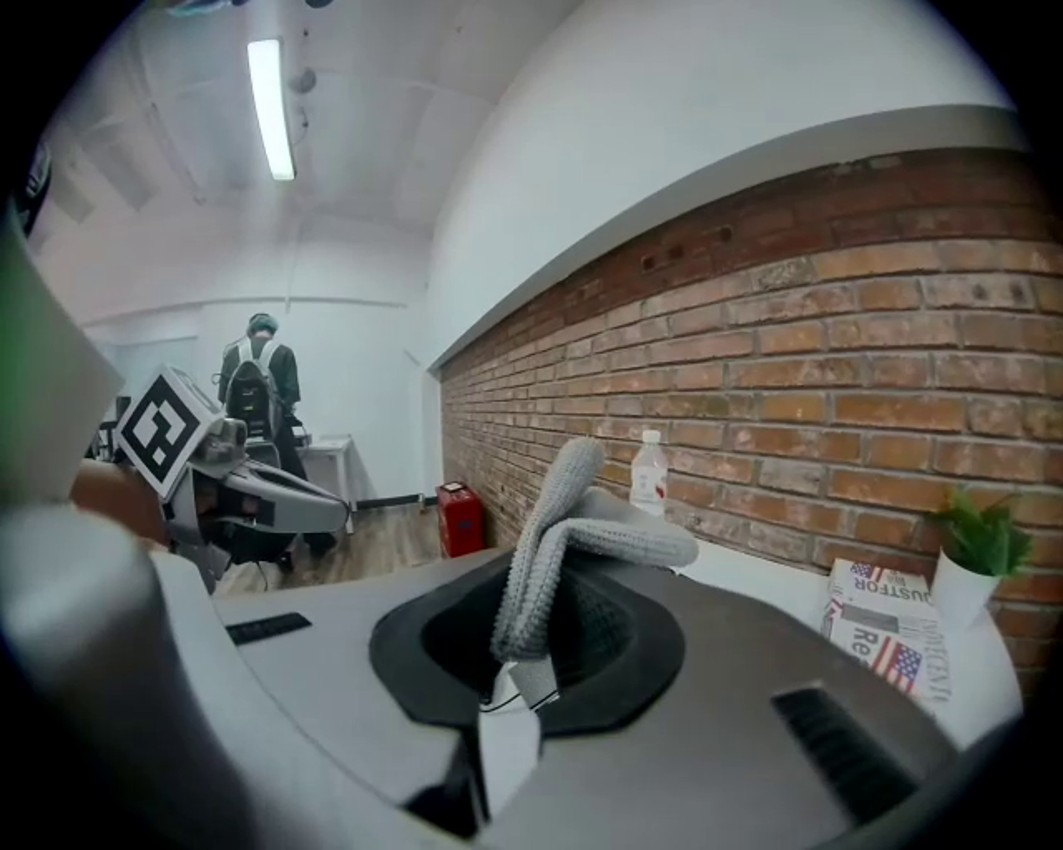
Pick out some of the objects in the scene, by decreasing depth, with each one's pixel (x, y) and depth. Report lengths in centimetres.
- white desk: [338, 449], 169.1 cm
- red box: [460, 512], 127.6 cm
- clear plastic bottle: [650, 464], 41.7 cm

